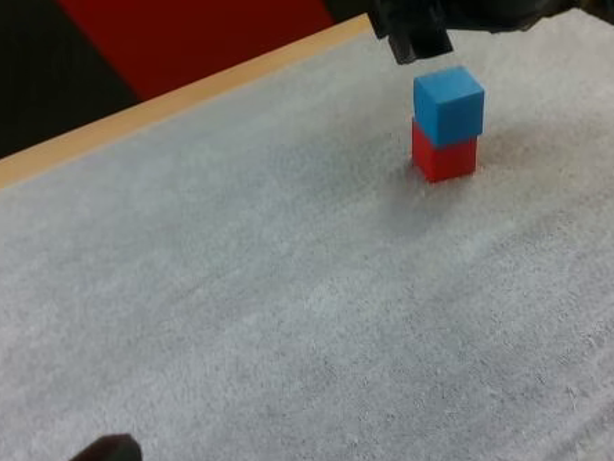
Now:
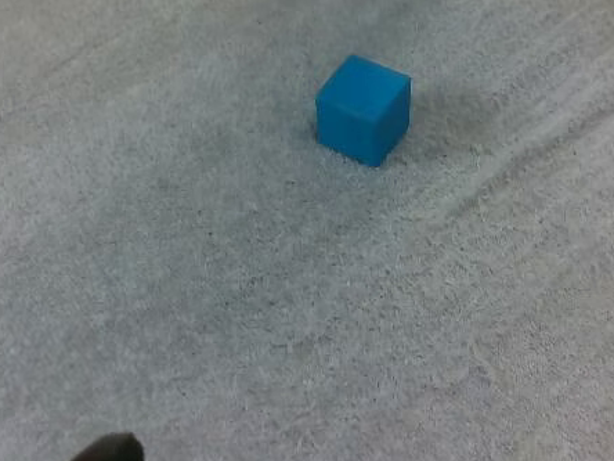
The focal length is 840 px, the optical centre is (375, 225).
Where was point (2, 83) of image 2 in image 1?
[133, 308]
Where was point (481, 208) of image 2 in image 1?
[579, 453]
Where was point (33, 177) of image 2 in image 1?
[153, 400]
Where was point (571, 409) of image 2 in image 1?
out of view
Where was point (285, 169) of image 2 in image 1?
[386, 402]
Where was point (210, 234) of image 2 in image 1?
out of view
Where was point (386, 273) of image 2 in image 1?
out of view
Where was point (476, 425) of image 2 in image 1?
out of view
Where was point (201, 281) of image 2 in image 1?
out of view
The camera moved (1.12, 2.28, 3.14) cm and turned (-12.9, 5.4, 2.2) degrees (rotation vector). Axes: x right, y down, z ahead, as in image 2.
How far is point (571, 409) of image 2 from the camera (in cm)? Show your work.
In image 1: out of view, so can't triangulate
Estimated depth ≈ 39.7 cm
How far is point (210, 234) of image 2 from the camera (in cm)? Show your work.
In image 1: out of view, so can't triangulate
Estimated depth ≈ 45.3 cm
